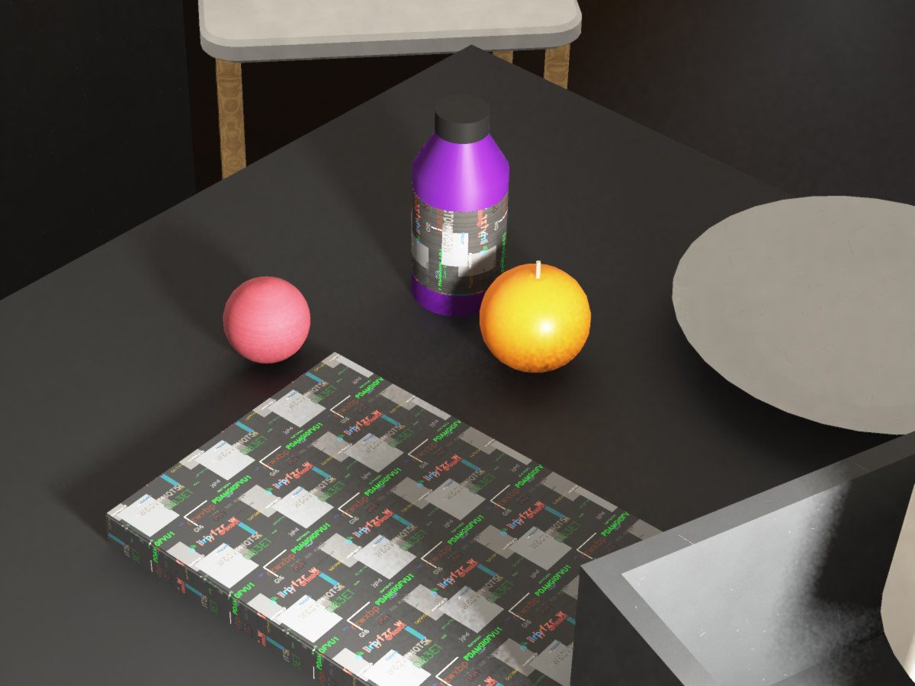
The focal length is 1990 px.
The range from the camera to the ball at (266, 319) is 106.7 centimetres.
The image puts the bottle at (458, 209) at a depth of 109.0 centimetres.
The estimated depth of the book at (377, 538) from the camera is 96.4 centimetres.
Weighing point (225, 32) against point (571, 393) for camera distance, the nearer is point (571, 393).
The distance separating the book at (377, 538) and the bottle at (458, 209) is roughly 21.3 centimetres.
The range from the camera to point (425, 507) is 98.2 centimetres.
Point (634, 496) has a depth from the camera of 102.1 centimetres.
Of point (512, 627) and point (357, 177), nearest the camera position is point (512, 627).
